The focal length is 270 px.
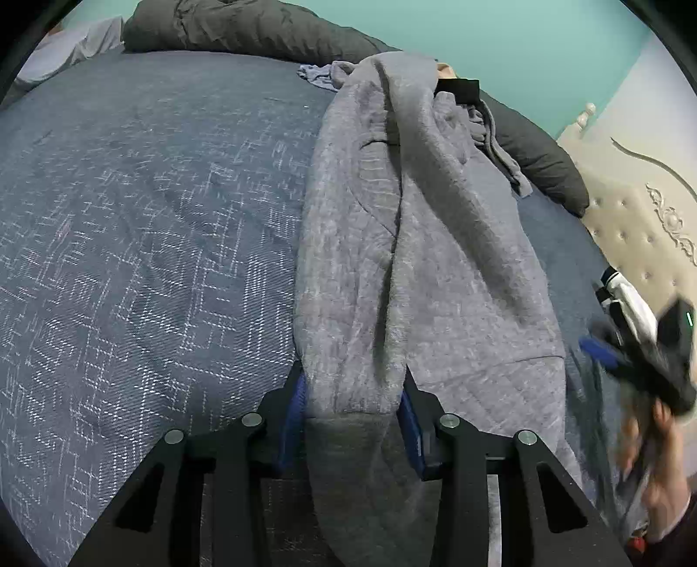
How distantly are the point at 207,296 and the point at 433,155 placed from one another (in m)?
0.20

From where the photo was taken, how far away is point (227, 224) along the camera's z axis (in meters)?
0.15

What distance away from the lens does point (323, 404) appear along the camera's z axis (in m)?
0.11

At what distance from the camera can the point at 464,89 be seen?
0.41 meters

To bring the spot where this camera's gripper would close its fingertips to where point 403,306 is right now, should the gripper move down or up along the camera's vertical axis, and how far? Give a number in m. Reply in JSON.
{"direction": "up", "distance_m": 0.030}

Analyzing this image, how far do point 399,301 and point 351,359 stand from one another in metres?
0.04

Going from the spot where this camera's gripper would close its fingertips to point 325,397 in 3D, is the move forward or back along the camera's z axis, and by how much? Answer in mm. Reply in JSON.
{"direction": "back", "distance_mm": 23}

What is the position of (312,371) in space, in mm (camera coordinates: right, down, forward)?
(-16, 32, 114)

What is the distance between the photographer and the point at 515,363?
0.434 feet

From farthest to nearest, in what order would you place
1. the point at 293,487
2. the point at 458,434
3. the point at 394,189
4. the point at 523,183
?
the point at 523,183, the point at 394,189, the point at 293,487, the point at 458,434

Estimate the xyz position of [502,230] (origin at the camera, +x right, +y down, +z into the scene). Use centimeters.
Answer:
(11.4, -5.0, 17.2)

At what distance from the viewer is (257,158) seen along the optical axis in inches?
7.69

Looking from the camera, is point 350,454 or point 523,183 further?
point 523,183

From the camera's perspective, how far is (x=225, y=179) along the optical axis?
16.6cm

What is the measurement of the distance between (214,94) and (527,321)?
0.42 metres

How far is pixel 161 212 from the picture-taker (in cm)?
12.9

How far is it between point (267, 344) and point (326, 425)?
47mm

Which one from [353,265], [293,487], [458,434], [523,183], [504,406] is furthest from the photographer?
[523,183]

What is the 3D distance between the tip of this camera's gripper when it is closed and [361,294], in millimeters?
42

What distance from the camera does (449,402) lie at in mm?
121

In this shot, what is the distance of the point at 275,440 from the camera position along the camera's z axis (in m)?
0.07

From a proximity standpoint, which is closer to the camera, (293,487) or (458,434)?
(458,434)

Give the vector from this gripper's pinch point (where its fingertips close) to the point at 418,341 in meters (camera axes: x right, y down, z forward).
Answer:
(0.037, -0.012, 0.007)

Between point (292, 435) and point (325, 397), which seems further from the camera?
point (325, 397)

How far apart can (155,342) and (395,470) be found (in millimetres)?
128

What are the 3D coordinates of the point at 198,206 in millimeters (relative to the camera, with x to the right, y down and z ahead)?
(-95, -57, 144)

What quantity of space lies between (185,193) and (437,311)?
17.6 cm
